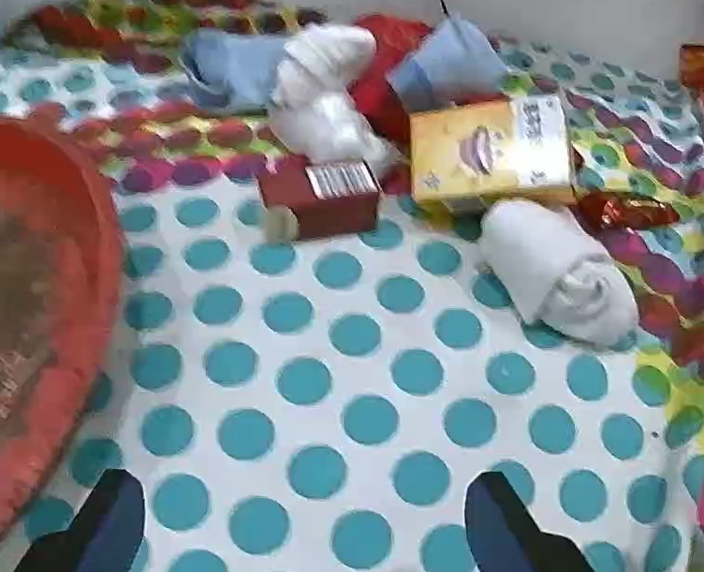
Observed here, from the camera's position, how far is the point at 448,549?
0.692 feet

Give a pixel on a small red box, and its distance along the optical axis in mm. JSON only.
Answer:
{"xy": [320, 196], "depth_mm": 290}

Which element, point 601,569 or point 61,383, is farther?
point 61,383

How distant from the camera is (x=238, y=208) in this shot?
1.051 ft

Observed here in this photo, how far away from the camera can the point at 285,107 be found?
0.362m

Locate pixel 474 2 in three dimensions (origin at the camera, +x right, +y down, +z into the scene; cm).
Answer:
(10.9, -24.6, 44.7)

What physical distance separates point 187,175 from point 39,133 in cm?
9.6

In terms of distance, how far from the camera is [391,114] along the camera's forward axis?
1.169 ft

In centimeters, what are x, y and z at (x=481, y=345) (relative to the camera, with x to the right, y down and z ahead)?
(6.4, 2.9, 27.5)

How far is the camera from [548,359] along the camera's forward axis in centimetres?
27.3

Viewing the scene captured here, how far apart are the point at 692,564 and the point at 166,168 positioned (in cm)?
36.2

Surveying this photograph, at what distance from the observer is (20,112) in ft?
1.182

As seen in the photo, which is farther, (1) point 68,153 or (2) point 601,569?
(1) point 68,153

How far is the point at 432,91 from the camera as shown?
0.331 m

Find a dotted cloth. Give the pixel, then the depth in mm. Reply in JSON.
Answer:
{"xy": [314, 388], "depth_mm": 253}

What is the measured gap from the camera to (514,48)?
1.535ft

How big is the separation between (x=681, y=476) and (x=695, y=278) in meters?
0.148

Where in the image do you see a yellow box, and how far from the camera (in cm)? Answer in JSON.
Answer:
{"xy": [491, 155], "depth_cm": 28.8}

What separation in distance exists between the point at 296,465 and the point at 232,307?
3.44 inches

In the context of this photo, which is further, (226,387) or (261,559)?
(226,387)

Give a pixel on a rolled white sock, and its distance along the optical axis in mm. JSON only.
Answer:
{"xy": [559, 275], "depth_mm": 255}
